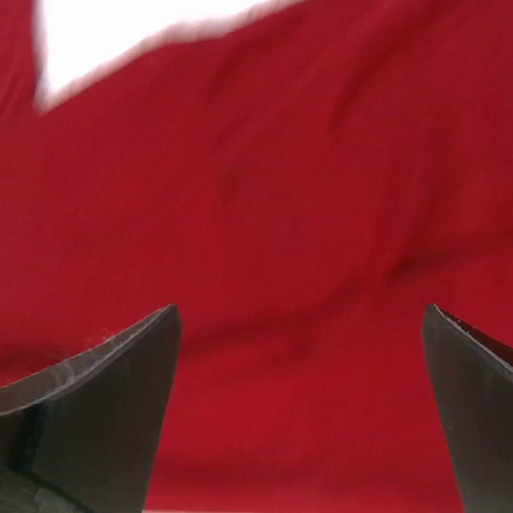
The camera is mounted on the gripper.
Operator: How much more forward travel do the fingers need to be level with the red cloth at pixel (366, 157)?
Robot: 138 millimeters
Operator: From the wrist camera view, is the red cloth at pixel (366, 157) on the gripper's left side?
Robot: nope
